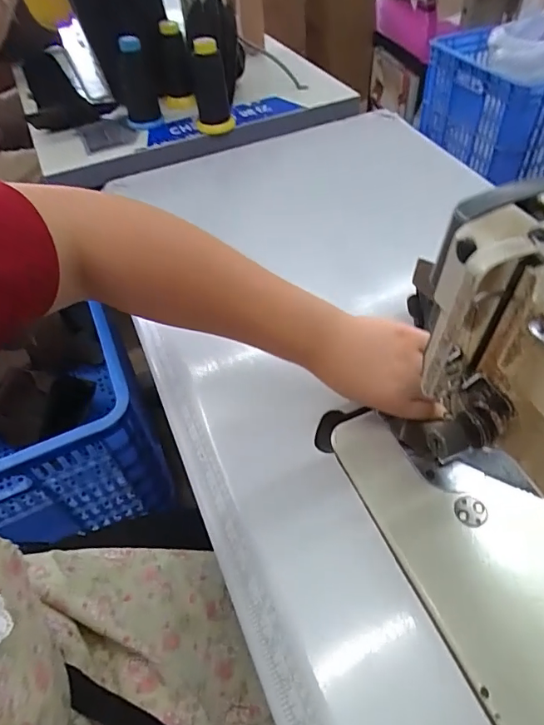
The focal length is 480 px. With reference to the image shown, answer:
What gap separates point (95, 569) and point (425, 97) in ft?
4.507

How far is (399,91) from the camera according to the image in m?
1.602

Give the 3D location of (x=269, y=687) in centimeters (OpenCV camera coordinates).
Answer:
(-0.2, 22.6, 33.2)

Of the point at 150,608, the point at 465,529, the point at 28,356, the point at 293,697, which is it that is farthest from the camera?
the point at 28,356

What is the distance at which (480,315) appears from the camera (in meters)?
0.255

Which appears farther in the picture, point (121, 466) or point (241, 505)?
point (121, 466)

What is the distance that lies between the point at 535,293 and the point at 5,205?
29.1 cm

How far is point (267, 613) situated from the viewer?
347 mm

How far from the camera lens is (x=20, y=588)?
11.97 inches

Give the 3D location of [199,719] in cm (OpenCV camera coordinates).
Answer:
(-6.4, 31.3, 41.8)

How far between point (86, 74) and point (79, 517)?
0.863 m

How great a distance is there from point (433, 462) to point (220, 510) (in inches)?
7.25

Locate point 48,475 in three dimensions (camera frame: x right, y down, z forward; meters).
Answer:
(-0.301, 0.153, 0.644)

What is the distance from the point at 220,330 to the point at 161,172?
492 millimetres

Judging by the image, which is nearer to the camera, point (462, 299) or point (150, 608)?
point (462, 299)

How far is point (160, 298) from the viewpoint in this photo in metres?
0.348

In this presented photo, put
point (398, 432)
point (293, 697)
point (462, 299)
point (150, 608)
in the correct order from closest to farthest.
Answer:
point (462, 299)
point (293, 697)
point (398, 432)
point (150, 608)

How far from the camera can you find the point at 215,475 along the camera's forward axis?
1.364 ft

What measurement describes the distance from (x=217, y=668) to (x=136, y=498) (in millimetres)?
365

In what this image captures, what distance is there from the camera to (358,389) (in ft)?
1.286

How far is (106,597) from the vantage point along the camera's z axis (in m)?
0.490

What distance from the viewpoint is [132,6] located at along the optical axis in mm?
711

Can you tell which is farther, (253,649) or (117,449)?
(117,449)
